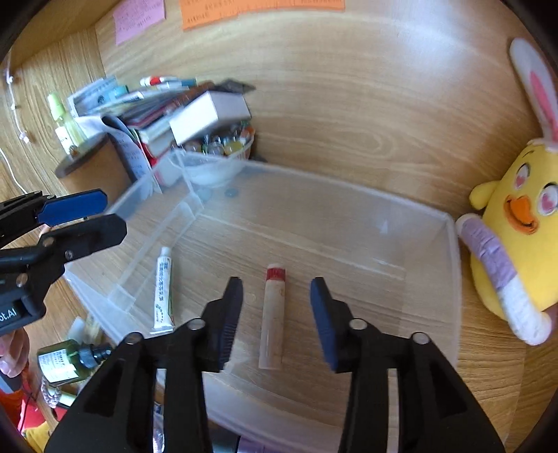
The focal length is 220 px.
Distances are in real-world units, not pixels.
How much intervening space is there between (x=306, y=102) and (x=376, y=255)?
18.4 centimetres

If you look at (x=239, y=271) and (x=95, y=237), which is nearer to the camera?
(x=95, y=237)

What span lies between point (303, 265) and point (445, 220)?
12.8 centimetres

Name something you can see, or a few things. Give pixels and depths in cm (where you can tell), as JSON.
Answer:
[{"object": "clear plastic bin", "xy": [450, 264]}, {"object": "white ointment tube", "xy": [163, 291], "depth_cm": 16.2}]

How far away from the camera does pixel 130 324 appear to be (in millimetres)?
158

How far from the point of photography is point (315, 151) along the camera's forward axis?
25.8 cm

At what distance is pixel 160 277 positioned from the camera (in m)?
0.169

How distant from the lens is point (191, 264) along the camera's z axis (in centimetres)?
19.9

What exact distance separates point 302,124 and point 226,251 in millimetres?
174

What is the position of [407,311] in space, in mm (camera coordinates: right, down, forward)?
(116, 70, 153)

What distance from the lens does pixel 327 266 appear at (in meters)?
0.190

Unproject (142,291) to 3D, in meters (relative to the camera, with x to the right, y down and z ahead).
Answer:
(-0.133, 0.060, 0.181)

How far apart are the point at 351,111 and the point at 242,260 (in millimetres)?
198

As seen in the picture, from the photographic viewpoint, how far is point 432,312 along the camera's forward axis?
0.147 metres

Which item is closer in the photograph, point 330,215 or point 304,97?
point 330,215

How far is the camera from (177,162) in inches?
7.87

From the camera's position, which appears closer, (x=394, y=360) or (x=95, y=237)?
(x=394, y=360)

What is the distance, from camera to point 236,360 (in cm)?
14.1
